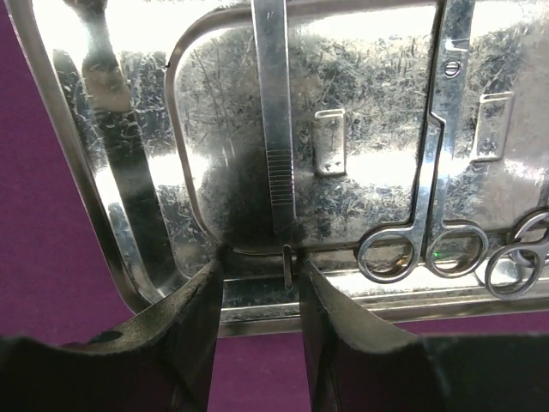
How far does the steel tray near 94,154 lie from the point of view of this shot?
12.5 cm.
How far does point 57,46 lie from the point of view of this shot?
10.9 cm.
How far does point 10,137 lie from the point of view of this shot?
12.3 cm.
